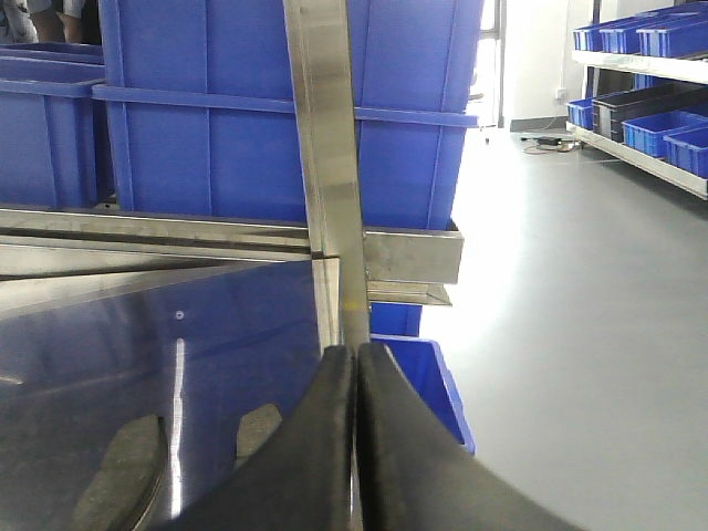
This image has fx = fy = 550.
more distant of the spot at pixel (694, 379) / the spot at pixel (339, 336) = the spot at pixel (694, 379)
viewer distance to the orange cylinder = not in the image
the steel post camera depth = 624 millimeters
